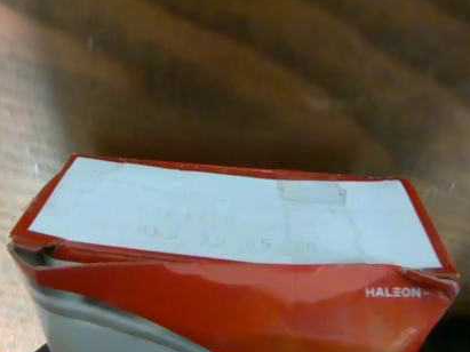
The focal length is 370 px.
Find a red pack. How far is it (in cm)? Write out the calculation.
Location: (224, 277)
Endpoints: (21, 269), (457, 288)
Size in pixels = √((457 − 21)² + (288 − 269)²) = 436 px
Real size ≈ 6.4 cm
Depth = focal length × real size ÷ size in pixels = 370 × 6.4 ÷ 436 = 5.4 cm
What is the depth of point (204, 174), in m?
0.068
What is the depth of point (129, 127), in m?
0.080
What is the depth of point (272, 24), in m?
0.070
